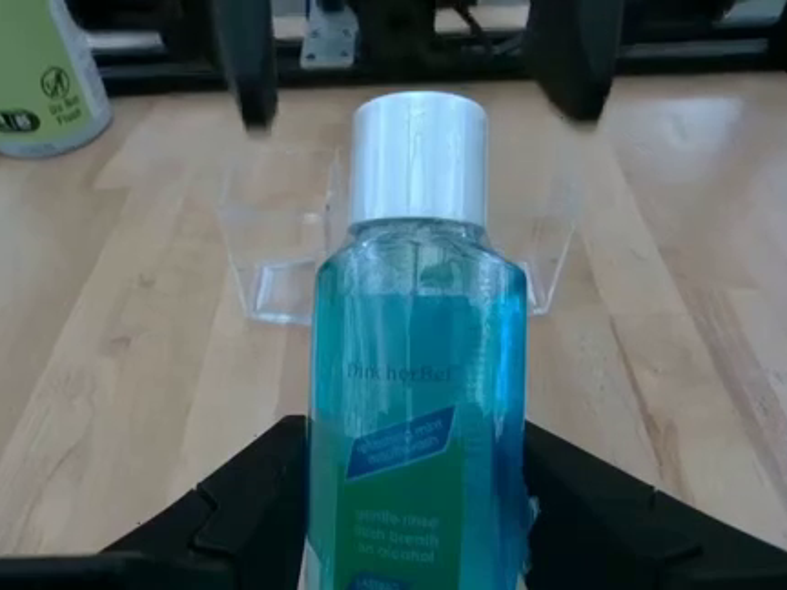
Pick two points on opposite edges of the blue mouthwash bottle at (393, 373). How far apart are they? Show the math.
Actual size ≈ 3.2 cm
Endpoints: (312, 373), (523, 373)
Size in pixels = 523 − 312 = 211 px
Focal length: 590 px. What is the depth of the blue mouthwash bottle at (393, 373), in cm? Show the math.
Distance from the camera = focal length × actual size ÷ size in pixels = 590 × 3.2 ÷ 211 = 8.9 cm
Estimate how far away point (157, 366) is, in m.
0.33
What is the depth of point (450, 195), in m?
0.09
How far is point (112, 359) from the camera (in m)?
0.34
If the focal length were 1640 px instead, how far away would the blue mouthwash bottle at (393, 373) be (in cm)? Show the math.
Distance from the camera = focal length × actual size ÷ size in pixels = 1640 × 3.2 ÷ 211 = 24.9 cm
